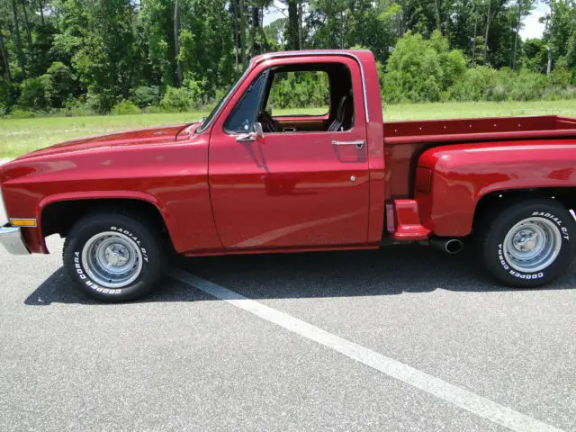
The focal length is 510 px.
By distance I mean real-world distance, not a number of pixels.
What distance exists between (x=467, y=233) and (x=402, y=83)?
136 feet

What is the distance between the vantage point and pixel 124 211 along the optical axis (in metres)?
4.20

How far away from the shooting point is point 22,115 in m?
42.8

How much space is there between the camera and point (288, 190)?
13.1 ft

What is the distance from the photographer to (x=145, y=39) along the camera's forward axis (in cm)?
5475

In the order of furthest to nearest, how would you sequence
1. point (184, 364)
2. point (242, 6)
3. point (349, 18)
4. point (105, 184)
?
point (349, 18), point (242, 6), point (105, 184), point (184, 364)

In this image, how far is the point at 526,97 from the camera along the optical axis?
36625 millimetres

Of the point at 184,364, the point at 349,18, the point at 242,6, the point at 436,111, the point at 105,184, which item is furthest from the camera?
the point at 349,18

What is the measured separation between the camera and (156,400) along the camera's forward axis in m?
2.93

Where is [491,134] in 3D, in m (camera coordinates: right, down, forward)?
(1.67, -0.67, 4.15)

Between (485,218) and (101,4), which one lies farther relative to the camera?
(101,4)

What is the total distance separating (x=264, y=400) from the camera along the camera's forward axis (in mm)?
2891

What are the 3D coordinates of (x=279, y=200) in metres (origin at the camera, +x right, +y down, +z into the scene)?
(-0.07, -0.13, 4.02)

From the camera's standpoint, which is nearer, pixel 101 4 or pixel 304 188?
pixel 304 188

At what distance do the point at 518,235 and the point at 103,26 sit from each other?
5497cm

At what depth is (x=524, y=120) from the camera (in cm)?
569

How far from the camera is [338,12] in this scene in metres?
60.6

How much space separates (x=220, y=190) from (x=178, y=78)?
4952 cm

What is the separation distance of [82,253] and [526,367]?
3409mm

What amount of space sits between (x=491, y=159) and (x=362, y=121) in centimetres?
106

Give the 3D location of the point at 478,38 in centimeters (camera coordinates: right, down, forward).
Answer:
(2620, -2447, 6975)

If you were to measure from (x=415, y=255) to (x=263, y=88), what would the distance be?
241 cm
